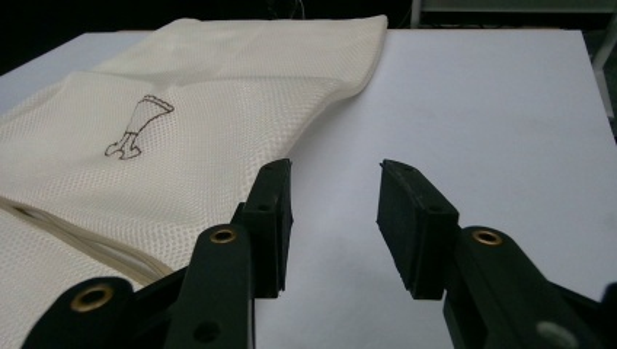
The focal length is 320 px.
Q: Point to the bag, then give the depth in centimeters. (Use "absent" if it's out of view.)
A: 181,109, 30cm
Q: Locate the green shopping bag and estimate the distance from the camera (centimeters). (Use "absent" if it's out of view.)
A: absent
Q: Depth check: which is nearer the camera, the spot at 262,327 or the spot at 469,163?
A: Comparing the spot at 262,327 and the spot at 469,163, the smaller distance from the camera belongs to the spot at 262,327.
